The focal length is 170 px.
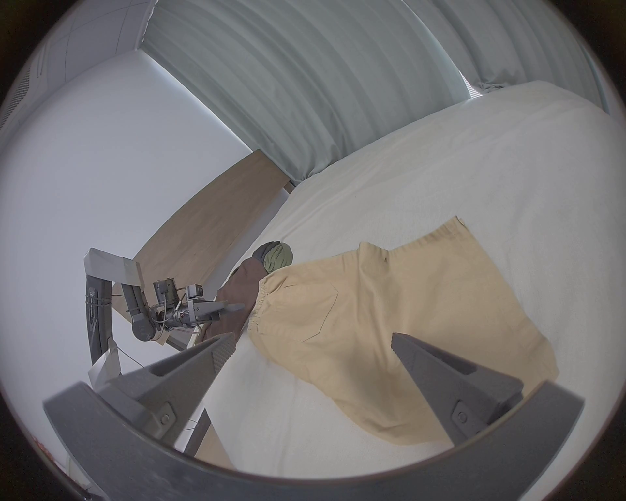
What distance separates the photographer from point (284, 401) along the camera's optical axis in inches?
8.49

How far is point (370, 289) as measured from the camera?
0.22 m

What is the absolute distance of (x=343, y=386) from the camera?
0.15 meters

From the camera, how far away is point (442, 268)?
0.20 metres

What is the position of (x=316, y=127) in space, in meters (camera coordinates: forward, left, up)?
(0.991, -0.028, 0.841)

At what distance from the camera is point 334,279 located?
307 mm

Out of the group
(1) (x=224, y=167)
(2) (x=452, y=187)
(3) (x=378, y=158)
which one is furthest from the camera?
(1) (x=224, y=167)

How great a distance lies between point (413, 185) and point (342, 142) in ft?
2.98

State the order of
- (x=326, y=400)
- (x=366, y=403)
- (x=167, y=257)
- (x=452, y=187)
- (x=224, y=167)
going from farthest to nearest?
1. (x=224, y=167)
2. (x=167, y=257)
3. (x=452, y=187)
4. (x=326, y=400)
5. (x=366, y=403)

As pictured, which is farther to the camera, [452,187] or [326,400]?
[452,187]

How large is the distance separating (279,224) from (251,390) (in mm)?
753

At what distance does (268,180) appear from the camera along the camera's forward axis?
1262 mm

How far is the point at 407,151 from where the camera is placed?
0.51 meters

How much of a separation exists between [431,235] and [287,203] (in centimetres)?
105.2

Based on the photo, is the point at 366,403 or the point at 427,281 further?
the point at 427,281

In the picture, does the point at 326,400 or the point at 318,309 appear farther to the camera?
the point at 318,309

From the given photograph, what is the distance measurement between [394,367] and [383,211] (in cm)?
32.0

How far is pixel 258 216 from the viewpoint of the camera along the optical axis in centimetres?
114.8

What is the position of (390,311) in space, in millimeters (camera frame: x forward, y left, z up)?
(201, -103, -79)

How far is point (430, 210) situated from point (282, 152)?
129.3 cm

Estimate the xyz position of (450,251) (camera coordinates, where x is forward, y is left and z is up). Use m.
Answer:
(0.200, -0.198, -0.001)

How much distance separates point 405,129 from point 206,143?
4.454ft

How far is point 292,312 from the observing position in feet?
1.01
